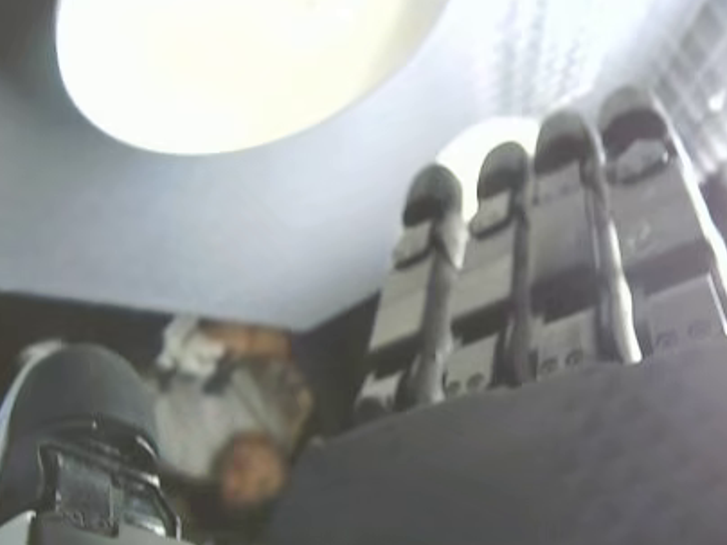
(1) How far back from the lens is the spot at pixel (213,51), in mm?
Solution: roughly 307 mm
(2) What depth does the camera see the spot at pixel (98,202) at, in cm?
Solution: roughly 38 cm
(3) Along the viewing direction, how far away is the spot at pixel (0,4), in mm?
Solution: roughly 236 mm
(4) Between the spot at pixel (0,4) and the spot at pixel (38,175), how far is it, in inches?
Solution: roughly 4 in
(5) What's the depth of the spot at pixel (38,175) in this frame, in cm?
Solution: roughly 33 cm
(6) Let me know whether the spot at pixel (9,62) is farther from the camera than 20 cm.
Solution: yes
